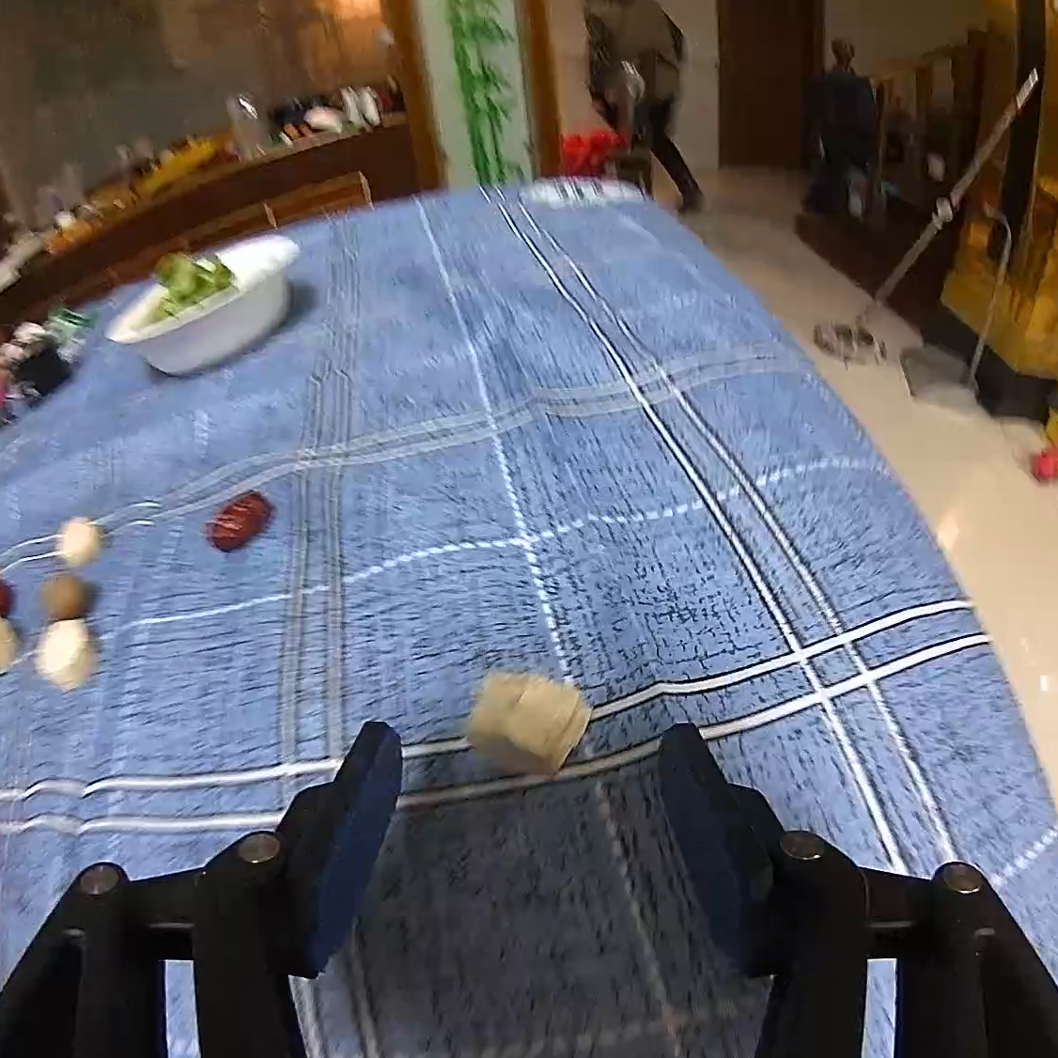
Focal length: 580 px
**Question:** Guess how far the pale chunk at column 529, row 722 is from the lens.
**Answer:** 13.5 centimetres.

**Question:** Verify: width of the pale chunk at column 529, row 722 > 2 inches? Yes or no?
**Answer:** No.

